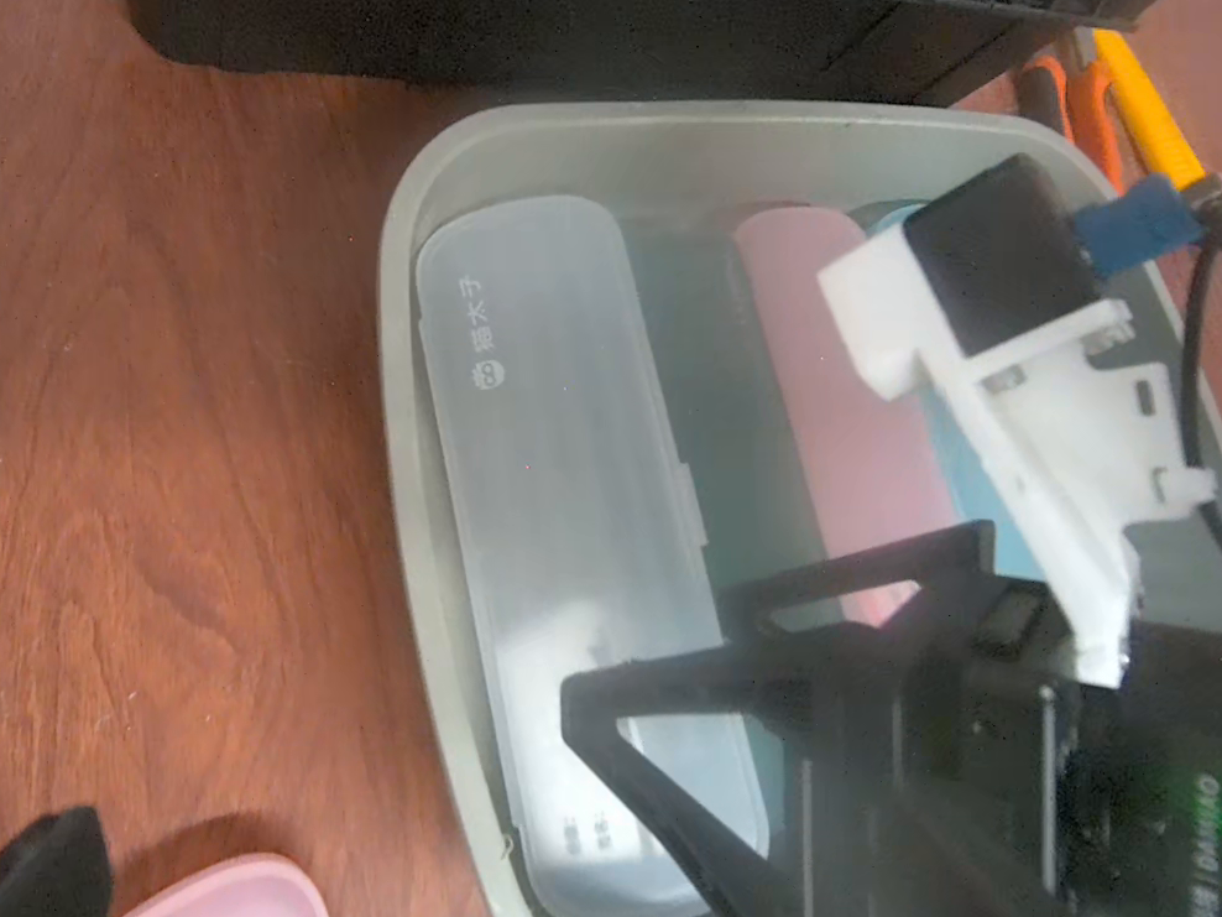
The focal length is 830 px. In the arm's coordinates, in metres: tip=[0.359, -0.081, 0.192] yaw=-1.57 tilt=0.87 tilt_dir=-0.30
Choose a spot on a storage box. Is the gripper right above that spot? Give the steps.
Storage box: pixel (400, 370)
Spot straight below the gripper: (303, 743)
Gap right in the picture ≈ 0.012 m
Gap up in the picture ≈ 0.093 m
Picture right, in the arm's axes = (cos(yaw), sin(yaw)) = (cos(-1.57), sin(-1.57)) = (0.001, -1.000)
Picture up, in the arm's axes = (-sin(yaw), cos(yaw)) = (1.000, 0.001)
Move = gap right · picture right + gap up · picture up = 0.012 · (0.001, -1.000) + 0.093 · (1.000, 0.001) = (0.093, -0.012) m
Target = tip + move = (0.359, -0.081) + (0.093, -0.012) = (0.452, -0.093) m
Length of the move = √(0.093² + (-0.012)²) = 0.094 m
Lined up (within 0.02 m)? 0.094 ≥ 0.02, so no
